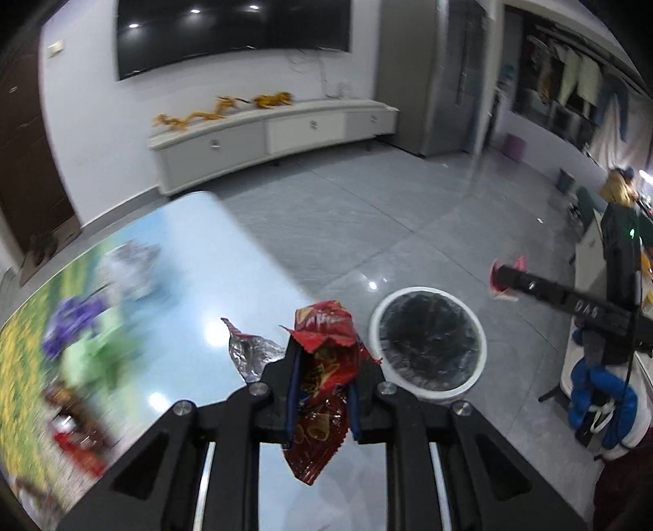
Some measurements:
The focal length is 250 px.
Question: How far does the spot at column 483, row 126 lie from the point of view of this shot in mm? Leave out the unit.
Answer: 2031

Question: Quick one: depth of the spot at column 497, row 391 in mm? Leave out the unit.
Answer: 583

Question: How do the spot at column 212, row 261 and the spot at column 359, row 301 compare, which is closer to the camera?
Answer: spot at column 212, row 261

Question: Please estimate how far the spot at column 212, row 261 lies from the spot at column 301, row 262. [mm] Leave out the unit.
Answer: 666

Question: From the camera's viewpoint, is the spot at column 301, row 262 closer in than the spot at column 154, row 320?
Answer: No

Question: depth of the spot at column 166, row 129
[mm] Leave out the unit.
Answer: 1031

